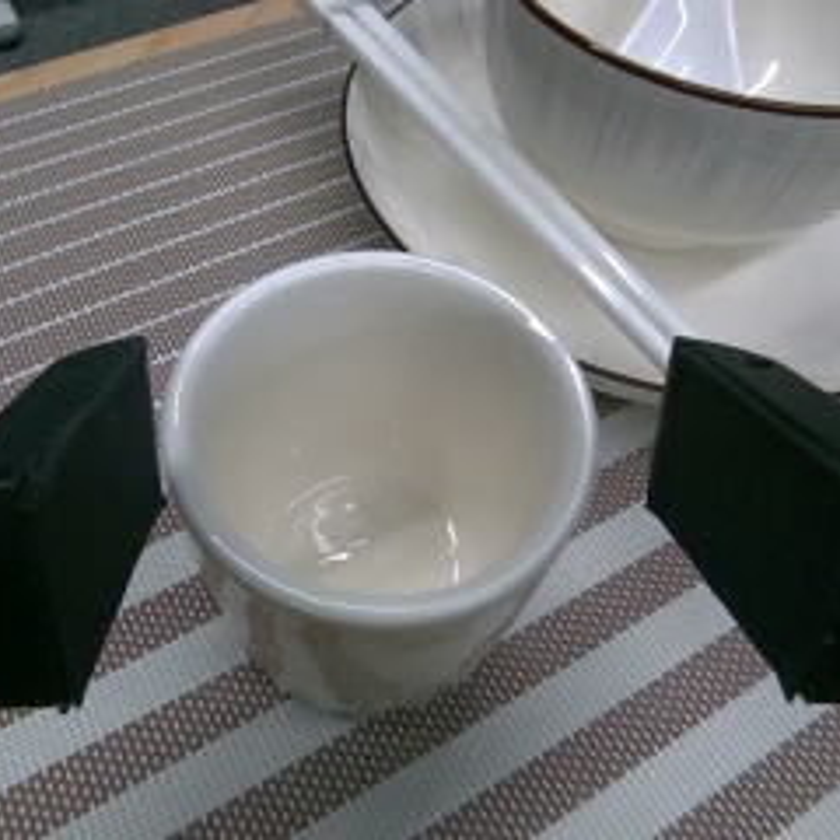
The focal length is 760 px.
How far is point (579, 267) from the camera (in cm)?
17.2
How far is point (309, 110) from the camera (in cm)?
25.6
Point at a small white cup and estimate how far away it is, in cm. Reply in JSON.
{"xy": [379, 421], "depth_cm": 16.0}
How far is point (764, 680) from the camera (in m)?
0.160
